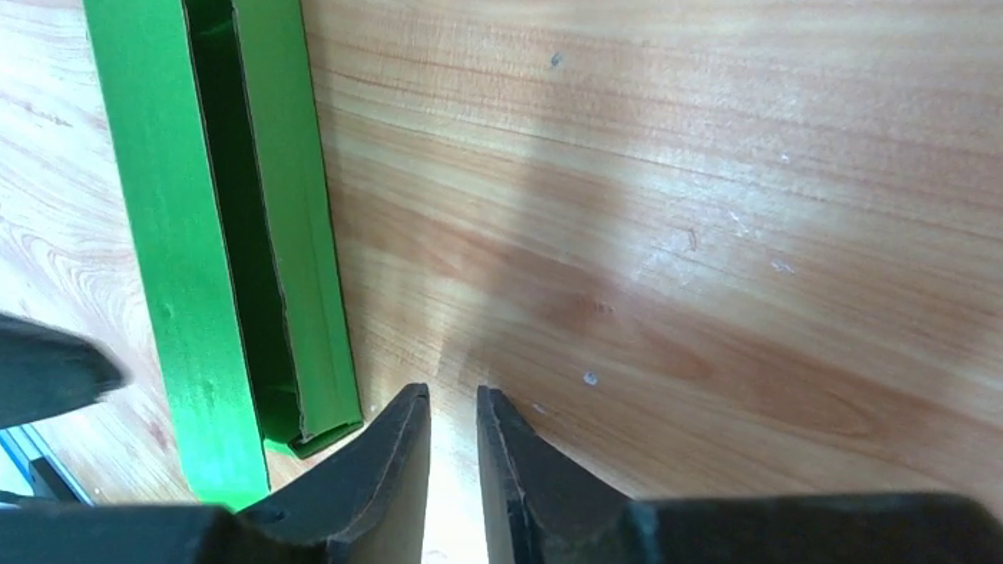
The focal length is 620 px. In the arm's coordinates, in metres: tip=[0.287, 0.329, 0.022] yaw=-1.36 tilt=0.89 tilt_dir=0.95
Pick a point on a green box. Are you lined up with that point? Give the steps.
Green box: at (184, 161)
Going straight down, the gripper lands at: (466, 390)
Error right in the image: about -0.058 m
Error up in the image: about 0.057 m
Image right, in the arm's axes = (cos(yaw), sin(yaw)) = (cos(-1.36), sin(-1.36)) = (0.209, -0.978)
Image up, in the arm's axes = (-sin(yaw), cos(yaw)) = (0.978, 0.209)
Move = error right * image right + error up * image up = -0.058 * (0.209, -0.978) + 0.057 * (0.978, 0.209) = (0.044, 0.069) m
Goal = tip + move = (0.287, 0.329) + (0.044, 0.069) = (0.331, 0.398) m
Length of the move = sqrt(0.044^2 + 0.069^2) = 0.082 m
Lined up (within 0.02 m)? 0.082 >= 0.02, so no
